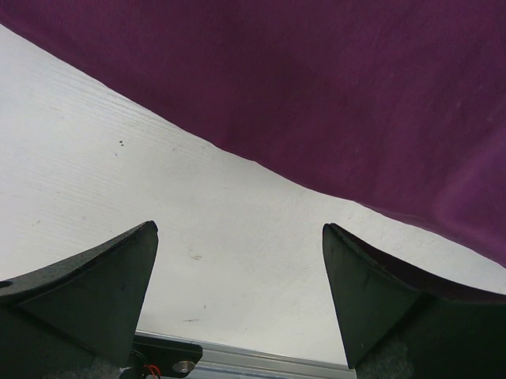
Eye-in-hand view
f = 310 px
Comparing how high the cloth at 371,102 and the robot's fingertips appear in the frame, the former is higher.
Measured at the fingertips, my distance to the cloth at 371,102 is 133 mm.
